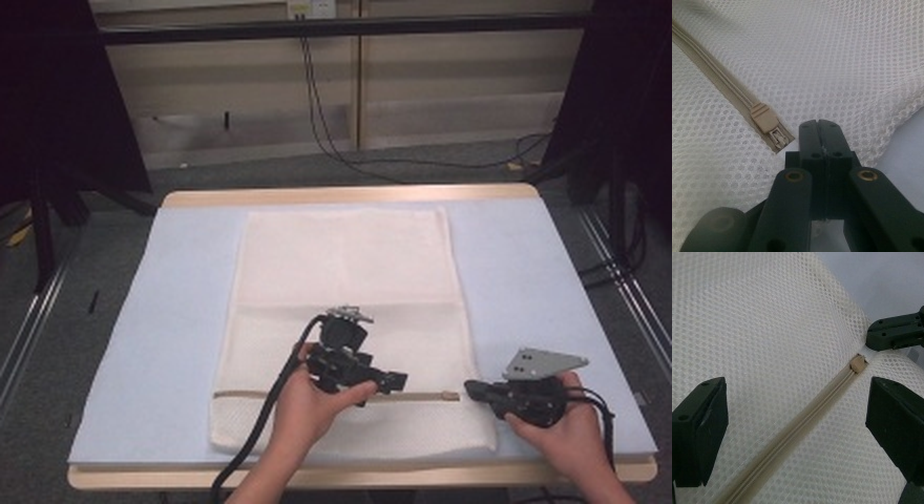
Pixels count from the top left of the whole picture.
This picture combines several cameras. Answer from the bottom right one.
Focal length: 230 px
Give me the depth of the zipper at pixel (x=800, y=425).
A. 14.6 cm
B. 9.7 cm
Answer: A
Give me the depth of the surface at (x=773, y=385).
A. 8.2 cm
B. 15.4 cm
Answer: B
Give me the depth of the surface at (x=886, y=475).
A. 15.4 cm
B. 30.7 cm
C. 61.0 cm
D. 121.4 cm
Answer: A
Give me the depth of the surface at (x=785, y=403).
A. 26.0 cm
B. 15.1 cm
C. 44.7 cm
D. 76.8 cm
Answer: B
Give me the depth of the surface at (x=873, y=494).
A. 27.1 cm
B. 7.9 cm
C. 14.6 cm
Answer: C
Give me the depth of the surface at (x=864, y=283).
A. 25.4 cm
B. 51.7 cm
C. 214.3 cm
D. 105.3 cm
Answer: A
